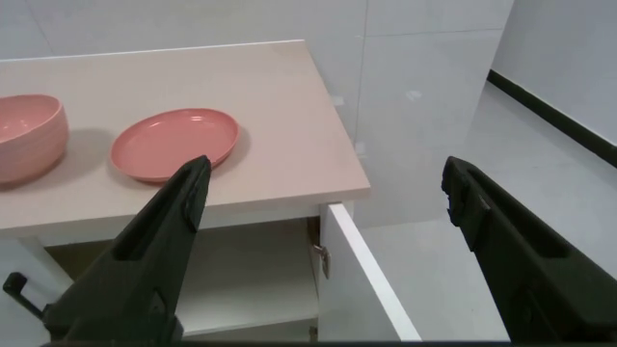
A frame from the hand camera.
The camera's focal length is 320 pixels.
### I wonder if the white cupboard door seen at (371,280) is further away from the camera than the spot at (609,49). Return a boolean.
false

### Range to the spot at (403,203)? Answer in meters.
1.317

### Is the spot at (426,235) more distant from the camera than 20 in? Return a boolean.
true

